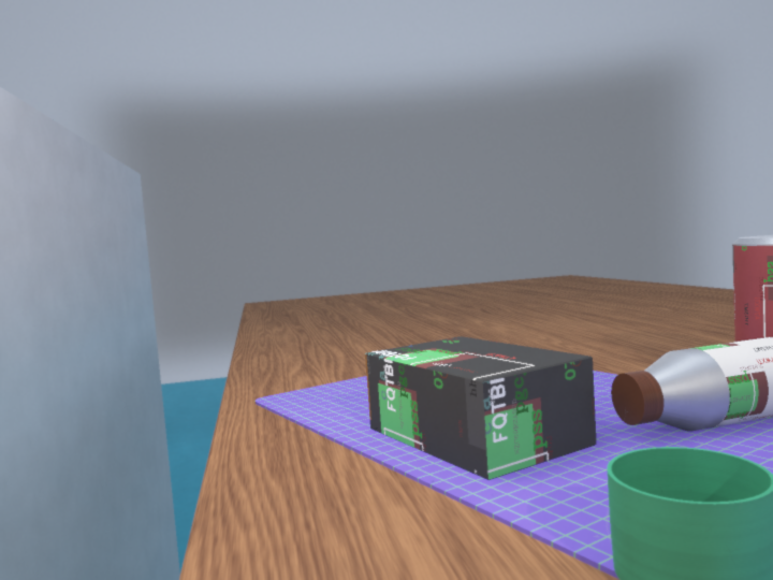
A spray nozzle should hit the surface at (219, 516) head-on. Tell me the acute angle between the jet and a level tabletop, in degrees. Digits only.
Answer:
90
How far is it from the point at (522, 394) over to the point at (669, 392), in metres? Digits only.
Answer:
0.092
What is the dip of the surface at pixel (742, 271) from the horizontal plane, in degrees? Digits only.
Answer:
90
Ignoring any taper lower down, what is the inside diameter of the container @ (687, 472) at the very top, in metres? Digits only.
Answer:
0.051
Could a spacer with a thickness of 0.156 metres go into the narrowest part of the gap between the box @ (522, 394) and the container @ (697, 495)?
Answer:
No.
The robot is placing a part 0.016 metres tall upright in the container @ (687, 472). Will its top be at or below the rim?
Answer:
Yes.
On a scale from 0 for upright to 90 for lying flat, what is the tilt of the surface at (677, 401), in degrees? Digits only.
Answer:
1
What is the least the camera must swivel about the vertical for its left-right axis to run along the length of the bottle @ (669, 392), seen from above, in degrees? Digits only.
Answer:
16
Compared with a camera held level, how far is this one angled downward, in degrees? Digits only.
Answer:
5
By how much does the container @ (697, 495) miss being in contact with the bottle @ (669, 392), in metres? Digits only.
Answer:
0.108
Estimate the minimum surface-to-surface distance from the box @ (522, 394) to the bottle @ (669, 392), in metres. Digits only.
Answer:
0.022
